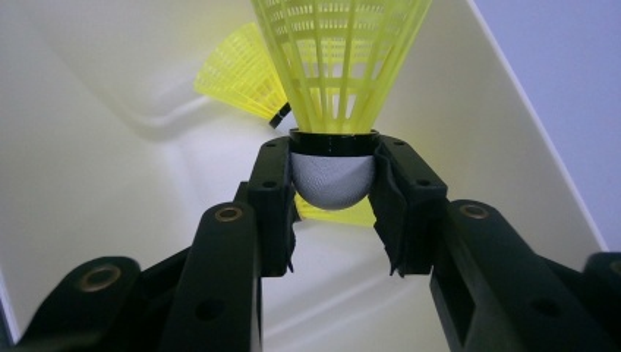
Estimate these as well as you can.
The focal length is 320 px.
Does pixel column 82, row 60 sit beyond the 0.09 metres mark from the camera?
yes
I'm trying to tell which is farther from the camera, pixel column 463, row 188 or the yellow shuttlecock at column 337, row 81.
pixel column 463, row 188
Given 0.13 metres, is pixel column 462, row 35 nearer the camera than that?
no
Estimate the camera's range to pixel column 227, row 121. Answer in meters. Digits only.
0.256
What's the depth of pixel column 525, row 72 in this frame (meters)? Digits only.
0.273
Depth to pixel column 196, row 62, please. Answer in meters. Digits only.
0.250
